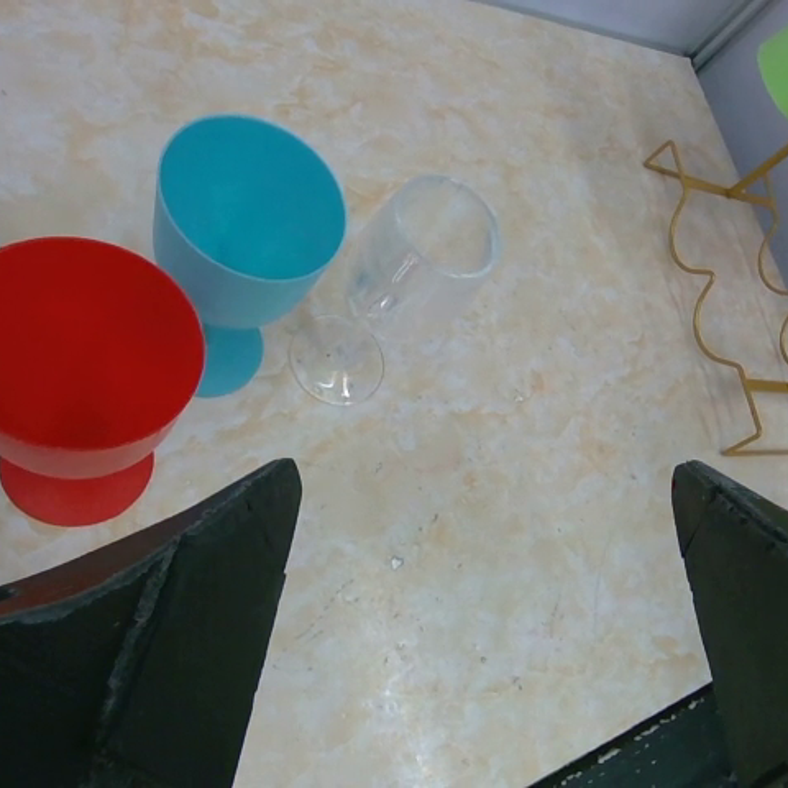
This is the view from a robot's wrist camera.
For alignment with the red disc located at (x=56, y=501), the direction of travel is left.
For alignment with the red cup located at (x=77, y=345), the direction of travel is left.
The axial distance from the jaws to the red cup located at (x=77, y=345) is 0.108 m.
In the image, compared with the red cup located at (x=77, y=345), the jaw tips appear lower.
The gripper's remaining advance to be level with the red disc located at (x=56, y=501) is 0.093 m.
